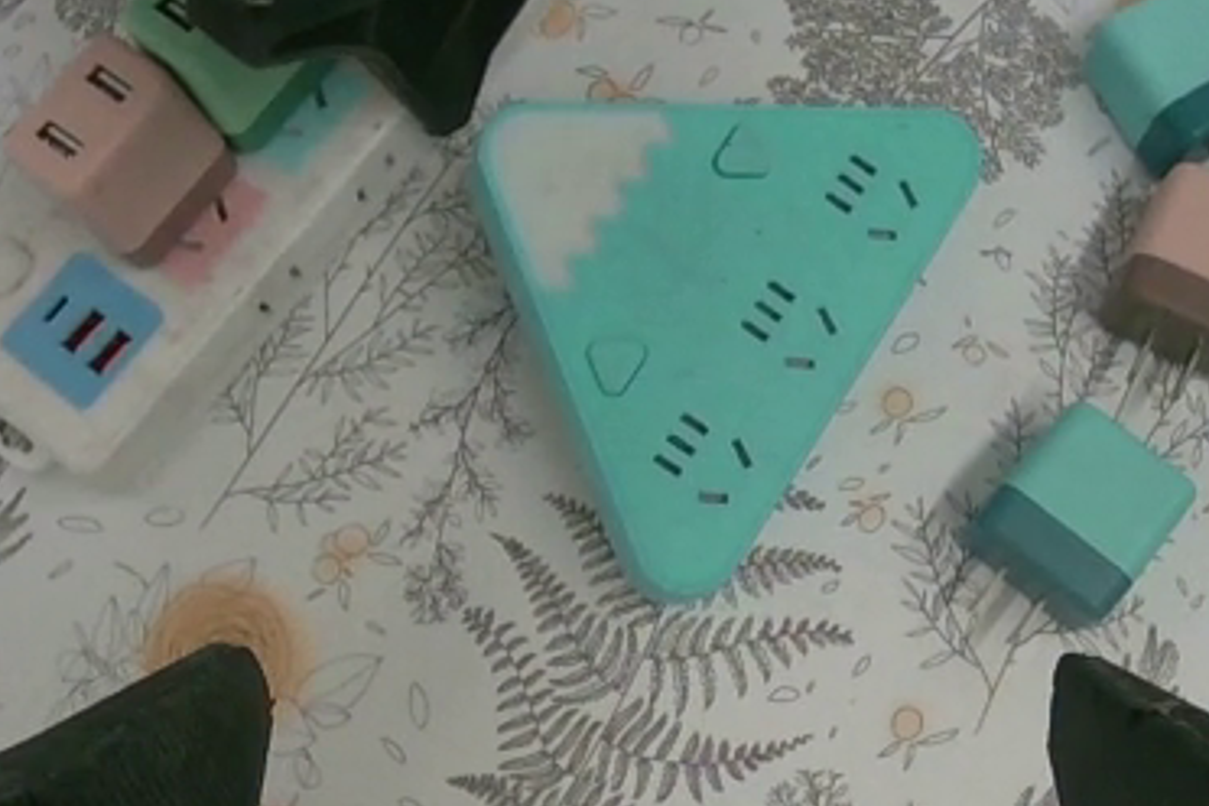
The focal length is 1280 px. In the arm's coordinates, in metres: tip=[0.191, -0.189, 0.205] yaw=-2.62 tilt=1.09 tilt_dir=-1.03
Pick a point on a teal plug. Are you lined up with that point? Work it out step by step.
Teal plug: at (1191, 73)
Going straight down, the gripper lands at: (693, 749)
Error right in the picture ≈ 0.139 m
Error up in the picture ≈ 0.181 m
Picture right, in the arm's axes = (cos(yaw), sin(yaw)) = (cos(-2.62), sin(-2.62)) = (-0.867, -0.498)
Picture up, in the arm's axes = (-sin(yaw), cos(yaw)) = (0.498, -0.867)
Move = error right × picture right + error up × picture up = 0.139 × (-0.867, -0.498) + 0.181 × (0.498, -0.867) = (-0.030, -0.226) m
New position = tip + move = (0.191, -0.189) + (-0.030, -0.226) = (0.161, -0.415) m
Length of the move = √((-0.030)² + (-0.226)²) = 0.228 m
Lined up (within 0.02 m)? 0.228 ≥ 0.02, so no
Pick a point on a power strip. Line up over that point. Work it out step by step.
Power strip: at (151, 342)
Going straight down, the gripper lands at: (693, 749)
Error right in the picture ≈ -0.143 m
Error up in the picture ≈ 0.106 m
Picture right, in the arm's axes = (cos(yaw), sin(yaw)) = (cos(-2.62), sin(-2.62)) = (-0.867, -0.498)
Picture up, in the arm's axes = (-sin(yaw), cos(yaw)) = (0.498, -0.867)
Move = error right × picture right + error up × picture up = -0.143 × (-0.867, -0.498) + 0.106 × (0.498, -0.867) = (0.177, -0.021) m
New position = tip + move = (0.191, -0.189) + (0.177, -0.021) = (0.368, -0.210) m
Length of the move = √(0.177² + (-0.021)²) = 0.178 m
Lined up before moving (within 0.02 m)? 0.178 ≥ 0.02, so no
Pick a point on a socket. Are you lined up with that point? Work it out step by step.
Socket: at (706, 261)
Going straight down, the gripper lands at: (693, 749)
Error right in the picture ≈ 0.006 m
Error up in the picture ≈ 0.122 m
Picture right, in the arm's axes = (cos(yaw), sin(yaw)) = (cos(-2.62), sin(-2.62)) = (-0.867, -0.498)
Picture up, in the arm's axes = (-sin(yaw), cos(yaw)) = (0.498, -0.867)
Move = error right × picture right + error up × picture up = 0.006 × (-0.867, -0.498) + 0.122 × (0.498, -0.867) = (0.056, -0.109) m
New position = tip + move = (0.191, -0.189) + (0.056, -0.109) = (0.247, -0.298) m
Length of the move = √(0.056² + (-0.109)²) = 0.123 m
Lined up (within 0.02 m)? 0.123 ≥ 0.02, so no
